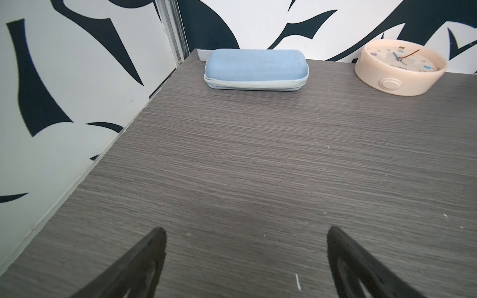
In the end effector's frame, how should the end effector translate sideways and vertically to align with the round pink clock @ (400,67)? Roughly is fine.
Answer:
29 centimeters right; 7 centimeters up.
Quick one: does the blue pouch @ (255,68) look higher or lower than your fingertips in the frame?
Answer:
Higher.
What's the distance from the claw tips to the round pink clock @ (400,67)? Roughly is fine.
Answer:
Approximately 39 centimeters.
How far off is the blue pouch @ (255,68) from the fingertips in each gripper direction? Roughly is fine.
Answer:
3 centimeters right; 7 centimeters up; 25 centimeters forward.
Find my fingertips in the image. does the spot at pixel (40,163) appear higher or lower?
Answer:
Higher.
